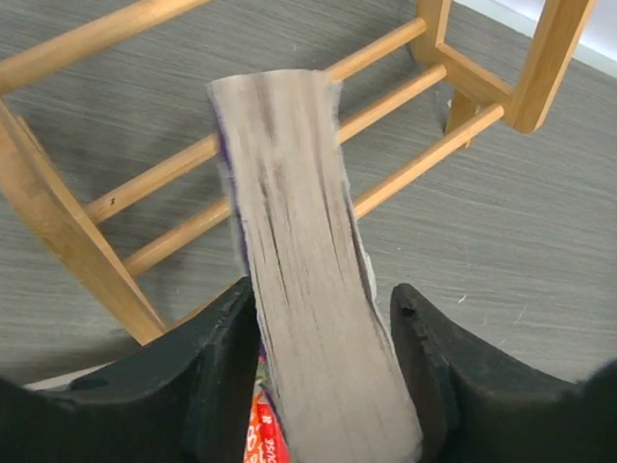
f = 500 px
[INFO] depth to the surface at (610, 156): 624 mm.
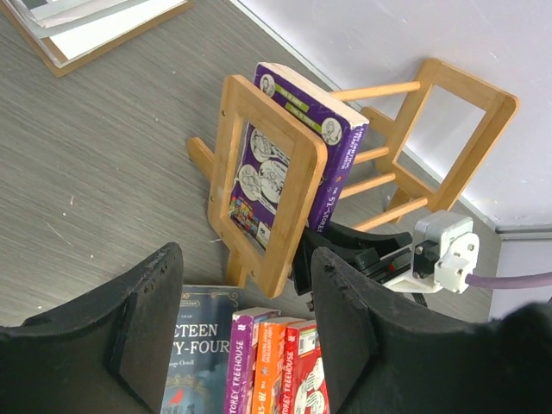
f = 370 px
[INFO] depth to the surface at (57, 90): 408 mm.
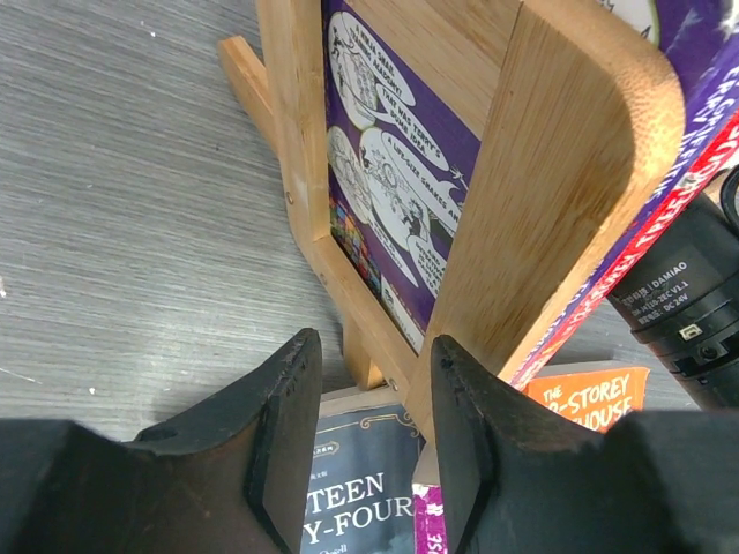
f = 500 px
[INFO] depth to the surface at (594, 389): 381 mm.
